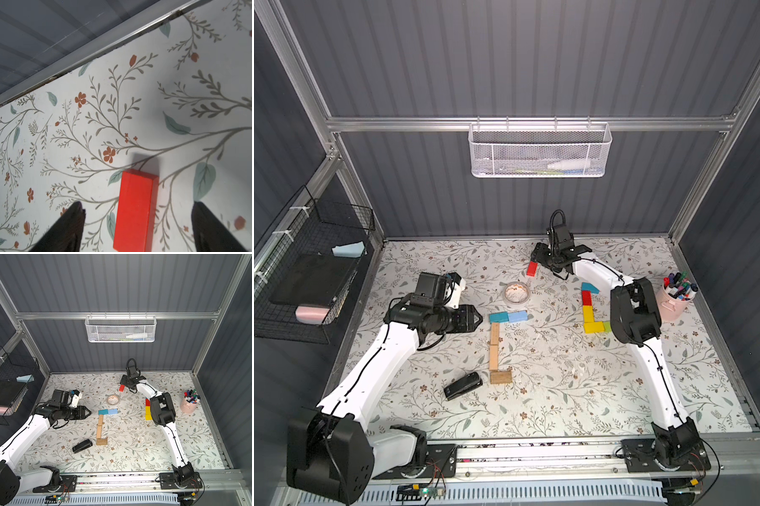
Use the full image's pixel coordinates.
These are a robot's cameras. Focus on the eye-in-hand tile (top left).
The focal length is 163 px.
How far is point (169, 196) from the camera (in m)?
0.132
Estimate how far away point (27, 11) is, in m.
0.186
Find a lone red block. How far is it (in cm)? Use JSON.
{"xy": [135, 214], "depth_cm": 12.9}
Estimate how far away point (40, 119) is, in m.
0.235
